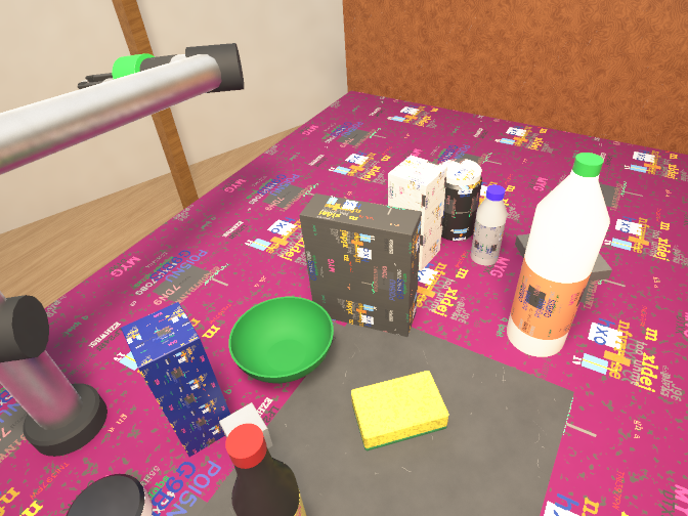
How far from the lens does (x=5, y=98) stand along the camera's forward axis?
224.8cm

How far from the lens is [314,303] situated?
744 mm

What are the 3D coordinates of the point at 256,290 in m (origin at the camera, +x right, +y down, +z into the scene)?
(-0.153, 0.057, 0.853)

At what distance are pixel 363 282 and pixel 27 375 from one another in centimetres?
42.5

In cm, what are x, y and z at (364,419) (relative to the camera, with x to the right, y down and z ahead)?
(2.8, 20.7, 61.0)

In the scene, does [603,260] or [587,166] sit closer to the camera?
[587,166]

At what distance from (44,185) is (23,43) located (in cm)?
67.8

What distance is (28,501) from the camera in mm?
601

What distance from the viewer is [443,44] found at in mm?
1271

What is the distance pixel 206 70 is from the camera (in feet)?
2.370

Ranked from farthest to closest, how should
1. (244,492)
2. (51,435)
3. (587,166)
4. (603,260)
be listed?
(603,260)
(51,435)
(587,166)
(244,492)

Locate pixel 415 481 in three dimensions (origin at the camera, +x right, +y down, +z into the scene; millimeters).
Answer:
(88, 274, 579)

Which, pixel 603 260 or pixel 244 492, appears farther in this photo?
pixel 603 260

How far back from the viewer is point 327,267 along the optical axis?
0.711 meters

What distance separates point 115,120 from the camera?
0.596m

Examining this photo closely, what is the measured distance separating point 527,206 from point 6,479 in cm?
97.3

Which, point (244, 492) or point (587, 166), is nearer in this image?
point (244, 492)

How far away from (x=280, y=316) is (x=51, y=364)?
0.305 metres

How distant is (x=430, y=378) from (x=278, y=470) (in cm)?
28.3

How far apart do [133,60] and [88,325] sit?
17.37 inches

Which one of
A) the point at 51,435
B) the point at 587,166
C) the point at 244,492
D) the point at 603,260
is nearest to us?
the point at 244,492

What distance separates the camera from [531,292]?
639 millimetres

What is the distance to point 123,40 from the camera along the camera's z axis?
240.6 centimetres
